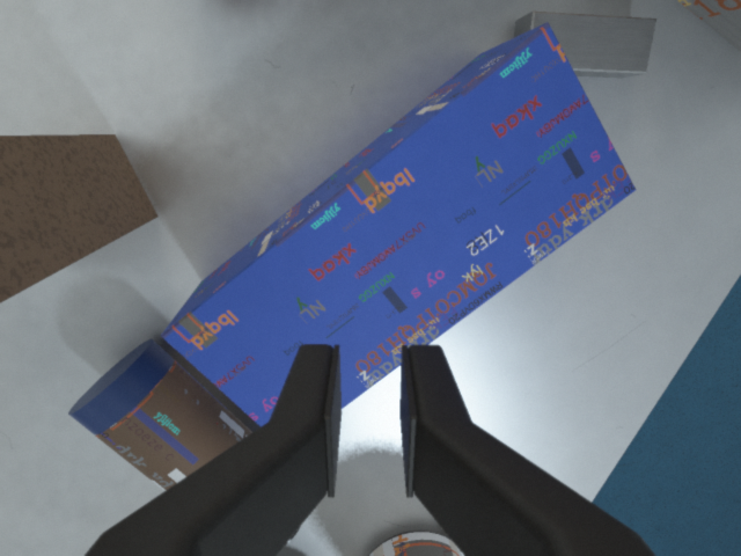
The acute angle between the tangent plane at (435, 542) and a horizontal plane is 90 deg.
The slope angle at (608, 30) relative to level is 0 deg.
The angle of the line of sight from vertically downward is 19 deg.
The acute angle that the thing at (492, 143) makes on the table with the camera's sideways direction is 38 deg.
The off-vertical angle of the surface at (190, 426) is 42 deg.
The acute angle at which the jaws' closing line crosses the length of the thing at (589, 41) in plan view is 1 deg.
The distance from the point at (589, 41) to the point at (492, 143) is 8.9 centimeters.
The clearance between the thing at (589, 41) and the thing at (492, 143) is 0.7 centimeters.
